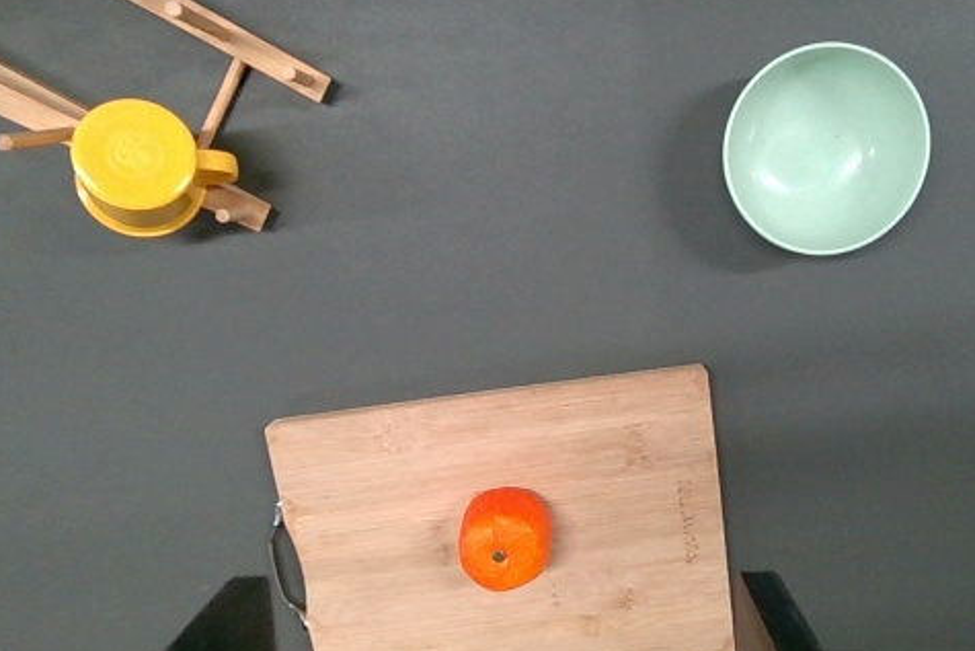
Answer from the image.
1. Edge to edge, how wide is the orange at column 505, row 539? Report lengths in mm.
66 mm
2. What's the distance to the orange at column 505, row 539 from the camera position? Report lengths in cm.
54.8 cm
